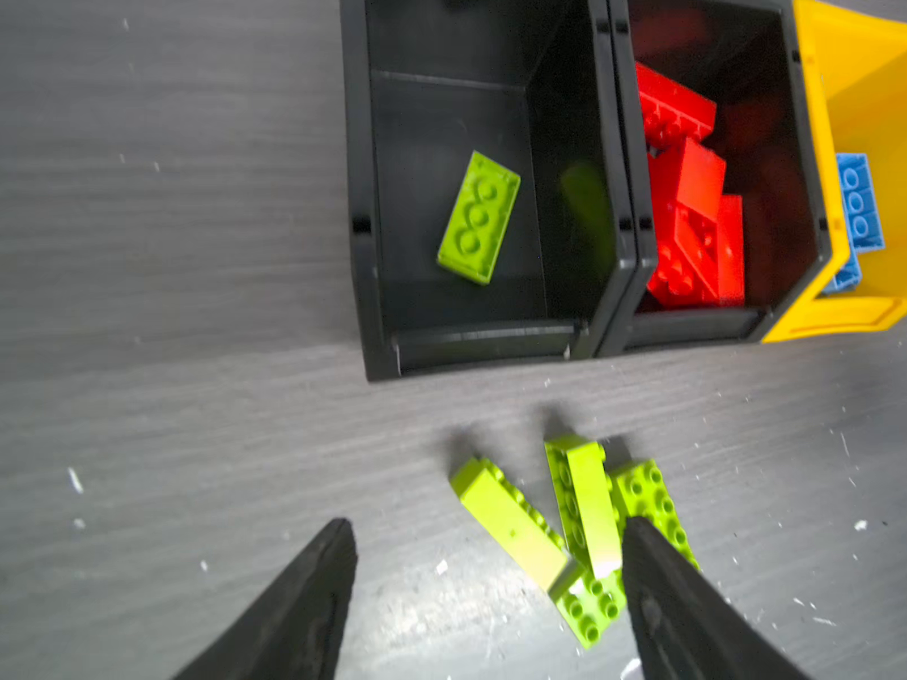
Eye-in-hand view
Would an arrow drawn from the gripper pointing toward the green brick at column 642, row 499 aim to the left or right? right
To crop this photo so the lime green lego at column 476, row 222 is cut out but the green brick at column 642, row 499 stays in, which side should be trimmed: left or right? left
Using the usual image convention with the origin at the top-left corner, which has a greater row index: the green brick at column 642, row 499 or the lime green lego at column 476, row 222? the green brick
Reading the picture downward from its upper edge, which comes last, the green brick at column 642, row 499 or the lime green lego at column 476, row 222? the green brick
